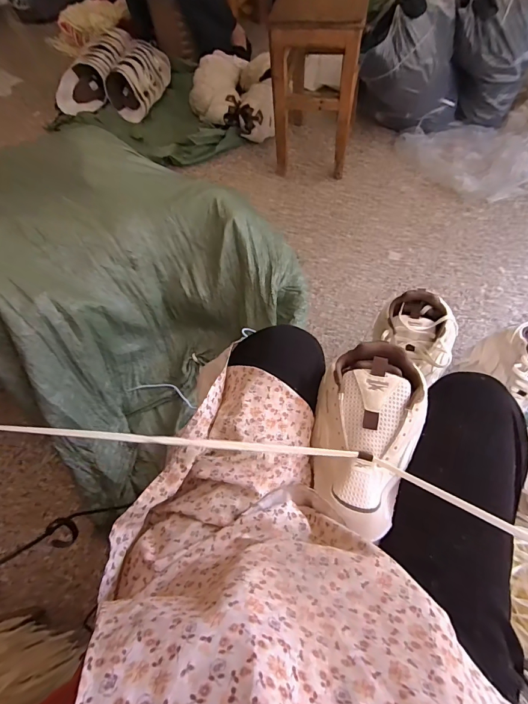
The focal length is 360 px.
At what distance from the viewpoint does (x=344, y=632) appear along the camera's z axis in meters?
0.243

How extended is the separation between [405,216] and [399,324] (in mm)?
605

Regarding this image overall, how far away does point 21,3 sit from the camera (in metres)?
1.908

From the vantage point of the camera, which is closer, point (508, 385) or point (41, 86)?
point (508, 385)

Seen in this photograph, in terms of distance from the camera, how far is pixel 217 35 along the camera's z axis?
5.048ft

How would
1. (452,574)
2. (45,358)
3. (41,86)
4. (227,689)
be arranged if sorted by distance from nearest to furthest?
(227,689) < (452,574) < (45,358) < (41,86)

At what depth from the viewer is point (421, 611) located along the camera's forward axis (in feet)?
0.867

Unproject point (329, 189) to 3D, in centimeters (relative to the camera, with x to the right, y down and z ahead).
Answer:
(21.4, -53.2, 118.3)

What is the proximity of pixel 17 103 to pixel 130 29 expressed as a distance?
560 mm

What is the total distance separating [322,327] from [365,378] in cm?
55.6

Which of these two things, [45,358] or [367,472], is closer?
[367,472]

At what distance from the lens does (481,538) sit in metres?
0.357

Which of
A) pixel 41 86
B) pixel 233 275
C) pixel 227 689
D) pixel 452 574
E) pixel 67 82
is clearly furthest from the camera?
pixel 41 86

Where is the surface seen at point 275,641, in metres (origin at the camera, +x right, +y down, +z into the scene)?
(0.006, 0.168, 0.209)

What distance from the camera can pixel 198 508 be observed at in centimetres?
37.0

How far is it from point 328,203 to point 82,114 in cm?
101.0

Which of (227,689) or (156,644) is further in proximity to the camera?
(156,644)

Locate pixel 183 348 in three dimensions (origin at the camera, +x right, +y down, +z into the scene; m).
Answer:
(-0.211, -0.010, 0.943)

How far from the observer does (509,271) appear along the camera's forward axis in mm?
991

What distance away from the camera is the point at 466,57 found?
111.6 centimetres

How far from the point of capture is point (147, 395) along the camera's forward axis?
90.4cm

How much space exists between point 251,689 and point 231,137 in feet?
4.672

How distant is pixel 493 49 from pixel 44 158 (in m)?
1.272
